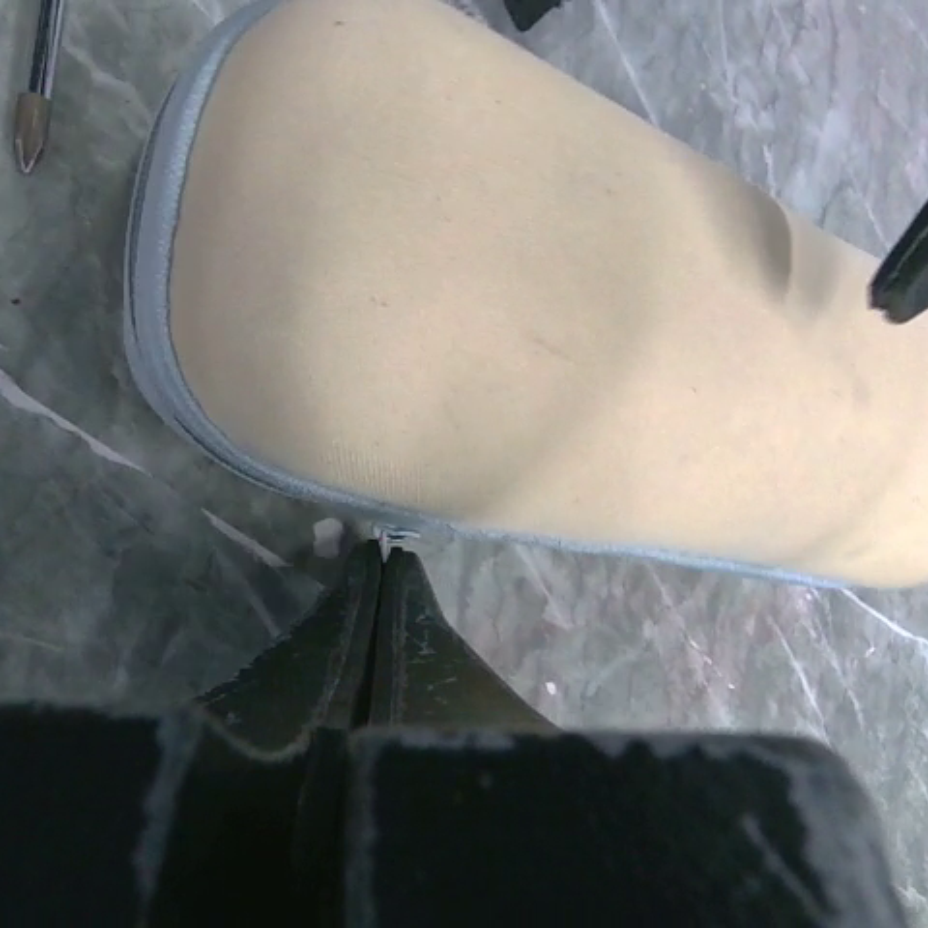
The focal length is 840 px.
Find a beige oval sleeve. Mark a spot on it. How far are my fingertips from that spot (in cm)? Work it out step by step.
Where the fingertips would meet: at (389, 567), depth ≈ 14.9 cm
Beige oval sleeve: at (519, 327), depth ≈ 10.7 cm
Forward = object depth − fingertip depth = 10.7 − 14.9 = -4.2 cm
Right of the fingertips ≈ 1.8 cm
Down from the fingertips ≈ -3.6 cm
Total distance = √(forward² + right² + down²) = √((-4.2)² + 1.8² + (-3.6)²) = 5.8 cm
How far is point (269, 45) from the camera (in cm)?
9.6
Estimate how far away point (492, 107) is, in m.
0.106
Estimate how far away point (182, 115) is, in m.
0.098
